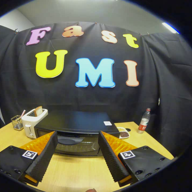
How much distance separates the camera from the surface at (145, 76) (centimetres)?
roughly 80.7 centimetres
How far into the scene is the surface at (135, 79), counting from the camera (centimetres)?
roughly 82.8 centimetres
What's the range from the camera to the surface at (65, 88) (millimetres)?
roughly 705 millimetres
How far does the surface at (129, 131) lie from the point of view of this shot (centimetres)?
roughly 55.6 centimetres
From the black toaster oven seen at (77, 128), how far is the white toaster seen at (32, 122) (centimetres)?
roughly 24.0 centimetres
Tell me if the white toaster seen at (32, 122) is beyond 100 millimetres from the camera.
yes
